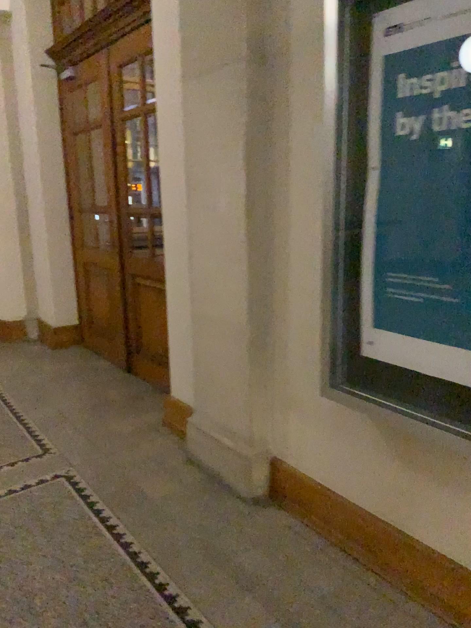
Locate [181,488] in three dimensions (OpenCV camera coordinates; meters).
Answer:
(-0.28, 0.95, 2.76)

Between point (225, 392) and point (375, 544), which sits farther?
point (225, 392)

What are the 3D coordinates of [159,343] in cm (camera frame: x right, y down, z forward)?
(-59, 28, 410)

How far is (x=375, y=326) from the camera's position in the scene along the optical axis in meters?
1.90

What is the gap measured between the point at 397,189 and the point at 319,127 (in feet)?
1.29

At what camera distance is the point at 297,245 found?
235 cm

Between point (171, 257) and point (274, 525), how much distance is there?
1.63 m

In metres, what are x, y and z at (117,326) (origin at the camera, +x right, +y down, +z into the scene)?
(-1.02, 0.17, 4.59)

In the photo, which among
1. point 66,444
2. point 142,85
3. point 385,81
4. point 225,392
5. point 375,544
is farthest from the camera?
point 142,85

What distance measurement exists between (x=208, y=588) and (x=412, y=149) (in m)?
1.78

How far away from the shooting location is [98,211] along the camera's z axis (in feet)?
15.1

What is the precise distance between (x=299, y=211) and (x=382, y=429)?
38.7 inches

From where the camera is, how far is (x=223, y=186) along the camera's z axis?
2492mm

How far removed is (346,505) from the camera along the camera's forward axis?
88.5 inches

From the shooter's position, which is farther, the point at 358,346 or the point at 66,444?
the point at 66,444

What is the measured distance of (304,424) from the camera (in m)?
2.44

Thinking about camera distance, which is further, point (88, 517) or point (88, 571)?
point (88, 517)

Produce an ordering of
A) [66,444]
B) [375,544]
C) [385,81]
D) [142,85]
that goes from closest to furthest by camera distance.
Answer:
[385,81]
[375,544]
[66,444]
[142,85]

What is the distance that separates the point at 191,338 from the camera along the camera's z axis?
311 centimetres

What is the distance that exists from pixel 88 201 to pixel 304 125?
10.1 ft

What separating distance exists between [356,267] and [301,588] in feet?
4.15

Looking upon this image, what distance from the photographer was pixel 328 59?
1.81 m

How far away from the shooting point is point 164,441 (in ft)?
10.8
